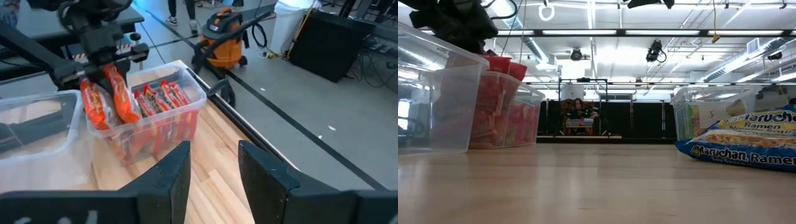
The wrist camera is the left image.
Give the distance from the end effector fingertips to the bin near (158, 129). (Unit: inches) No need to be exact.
I'd put it at 15 inches.

